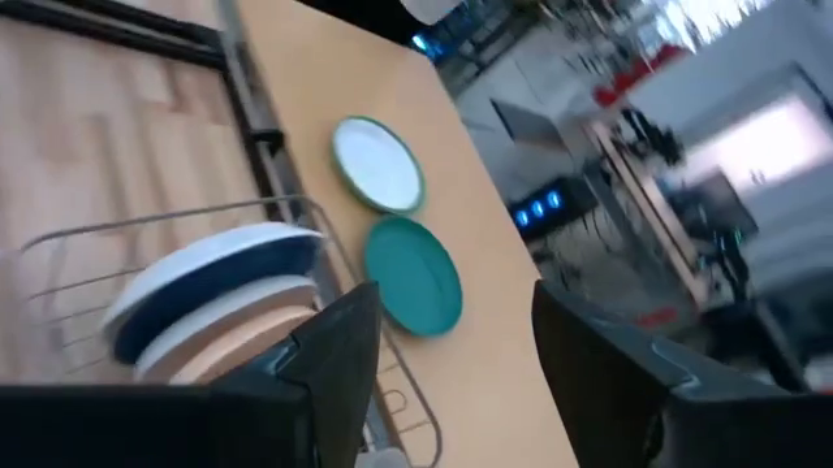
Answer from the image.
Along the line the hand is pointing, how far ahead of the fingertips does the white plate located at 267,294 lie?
Around 9.8 inches.
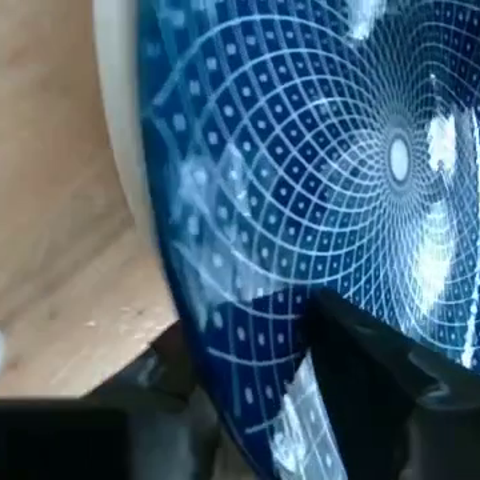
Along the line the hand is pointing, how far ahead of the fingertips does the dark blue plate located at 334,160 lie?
Around 0.6 inches.
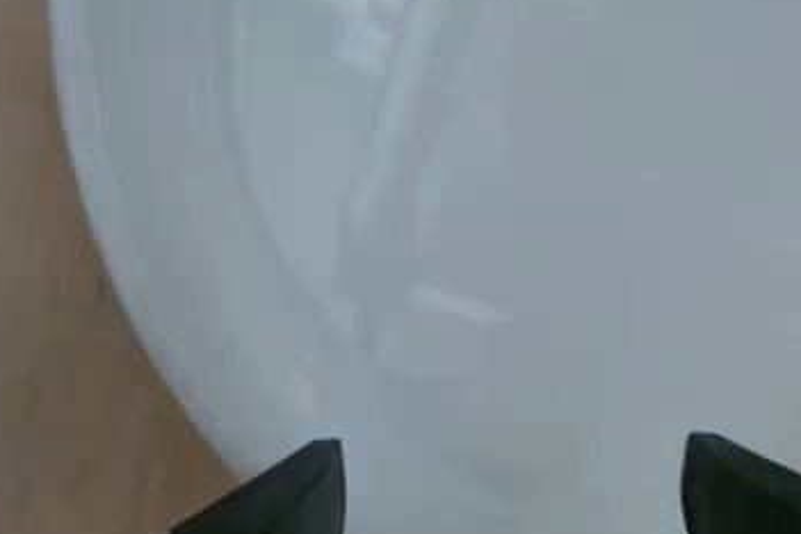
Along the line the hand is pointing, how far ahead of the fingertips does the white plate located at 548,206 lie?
Around 2.8 inches.
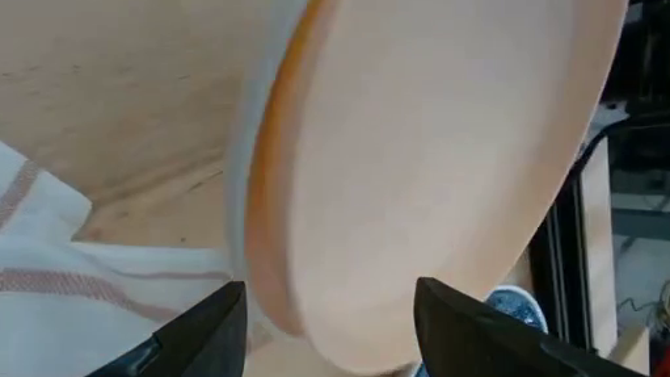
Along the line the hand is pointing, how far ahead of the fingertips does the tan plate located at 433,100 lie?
Around 3.0 inches.
